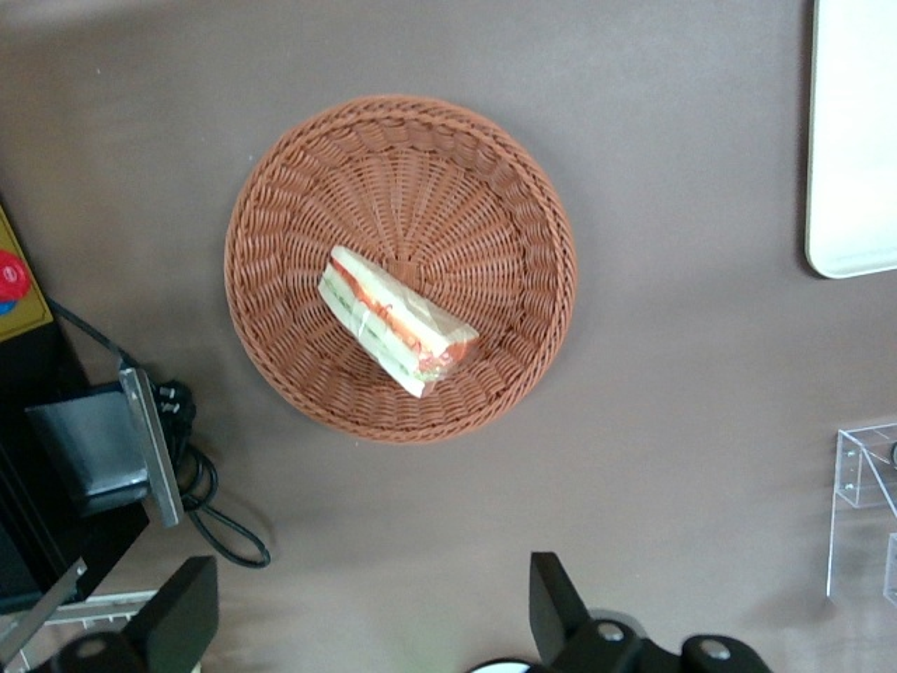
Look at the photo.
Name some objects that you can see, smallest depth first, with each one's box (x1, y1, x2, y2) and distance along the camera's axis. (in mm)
- wrapped sandwich: [318, 247, 479, 397]; 406 mm
- red emergency stop button: [0, 250, 31, 303]; 458 mm
- brown wicker basket: [226, 97, 576, 443]; 468 mm
- white tray: [806, 0, 897, 278]; 479 mm
- clear acrylic stand: [827, 425, 897, 607]; 612 mm

